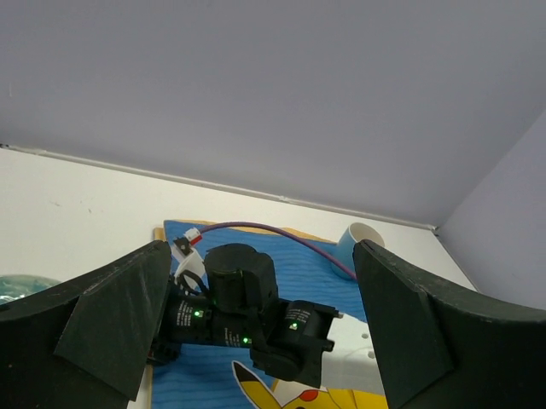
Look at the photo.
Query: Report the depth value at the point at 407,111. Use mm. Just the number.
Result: 768
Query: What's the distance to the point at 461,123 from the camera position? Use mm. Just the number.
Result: 817
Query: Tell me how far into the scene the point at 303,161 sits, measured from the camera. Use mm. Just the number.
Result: 809
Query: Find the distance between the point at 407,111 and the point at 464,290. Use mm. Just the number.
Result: 768
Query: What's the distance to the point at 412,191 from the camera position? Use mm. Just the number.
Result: 940
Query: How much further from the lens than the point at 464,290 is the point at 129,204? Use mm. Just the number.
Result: 540
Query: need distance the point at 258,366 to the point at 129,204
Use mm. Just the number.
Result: 416
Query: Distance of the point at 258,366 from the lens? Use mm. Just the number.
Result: 353
